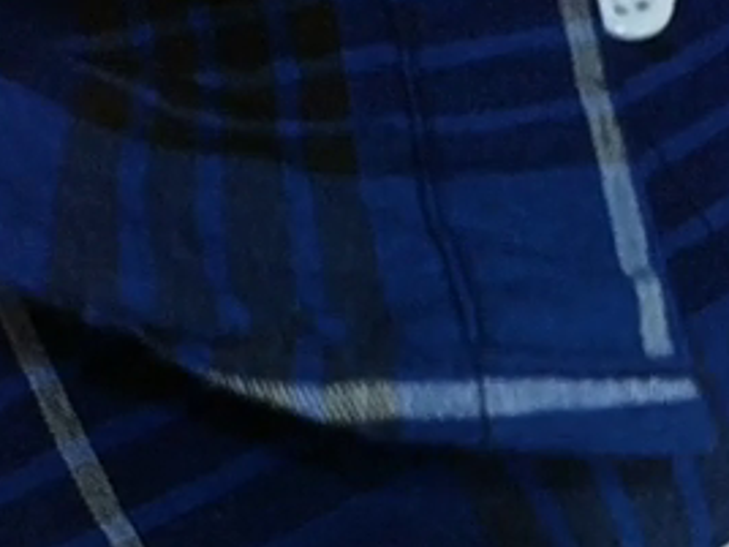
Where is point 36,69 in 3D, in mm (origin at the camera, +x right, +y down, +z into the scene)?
(-46, -29, 124)

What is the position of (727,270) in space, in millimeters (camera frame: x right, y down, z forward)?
(44, -1, 108)

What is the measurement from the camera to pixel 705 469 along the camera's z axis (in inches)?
4.27

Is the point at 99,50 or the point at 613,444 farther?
the point at 99,50

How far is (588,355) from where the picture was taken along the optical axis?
10.5cm

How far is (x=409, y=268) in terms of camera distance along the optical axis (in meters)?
0.111

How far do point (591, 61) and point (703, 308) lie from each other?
3.5 centimetres

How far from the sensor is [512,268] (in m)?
0.109

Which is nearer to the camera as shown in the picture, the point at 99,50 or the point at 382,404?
the point at 382,404

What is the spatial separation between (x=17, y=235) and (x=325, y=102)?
1.69 inches

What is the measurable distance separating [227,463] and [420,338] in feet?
0.093

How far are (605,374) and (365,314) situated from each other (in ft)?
0.095

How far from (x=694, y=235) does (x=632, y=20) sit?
3.1 centimetres

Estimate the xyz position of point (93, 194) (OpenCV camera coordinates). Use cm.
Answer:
(-3.5, -1.1, 11.5)

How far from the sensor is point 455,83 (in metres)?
0.118

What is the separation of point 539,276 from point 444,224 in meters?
0.013

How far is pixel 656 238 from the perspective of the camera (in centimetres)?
10.9

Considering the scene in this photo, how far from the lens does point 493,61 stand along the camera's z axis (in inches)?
4.66

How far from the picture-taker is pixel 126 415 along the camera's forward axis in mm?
111

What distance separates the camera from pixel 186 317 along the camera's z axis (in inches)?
4.29
